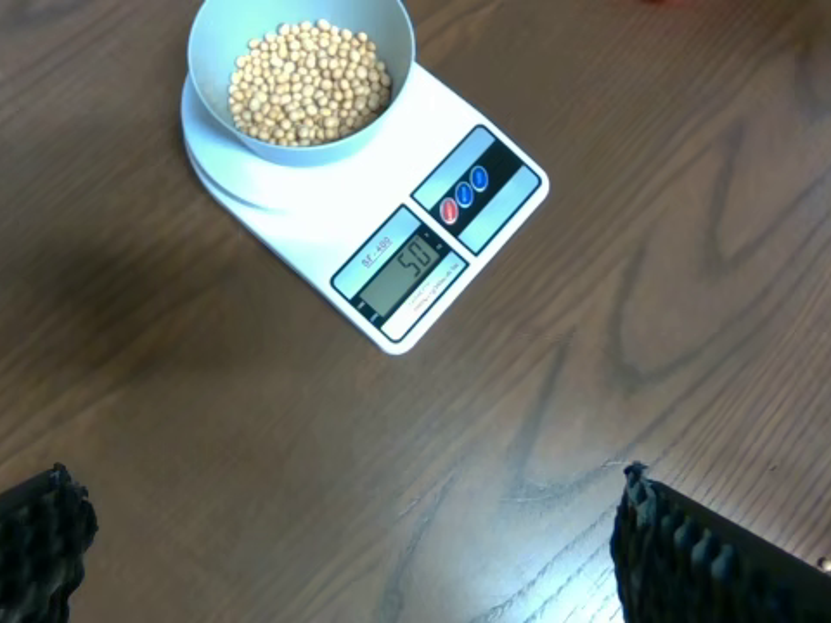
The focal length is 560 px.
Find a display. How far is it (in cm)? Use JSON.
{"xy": [414, 260], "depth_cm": 34.0}
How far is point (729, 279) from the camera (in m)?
0.358
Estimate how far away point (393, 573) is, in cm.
31.9
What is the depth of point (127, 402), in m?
0.339
